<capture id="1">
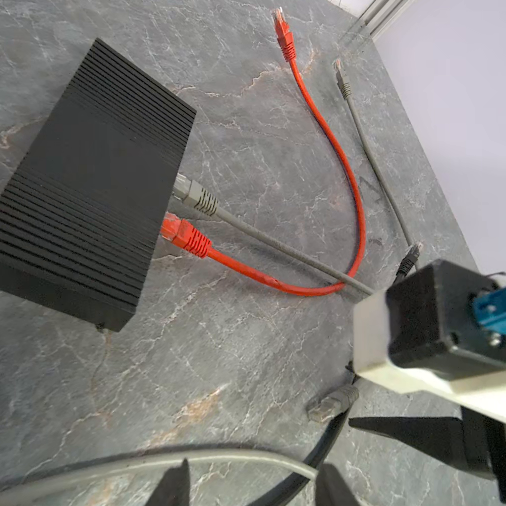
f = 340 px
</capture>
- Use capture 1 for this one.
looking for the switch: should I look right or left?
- left
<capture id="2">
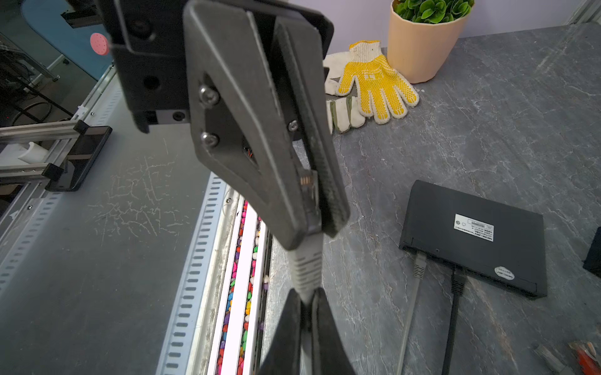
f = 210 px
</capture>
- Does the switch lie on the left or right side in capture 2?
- right
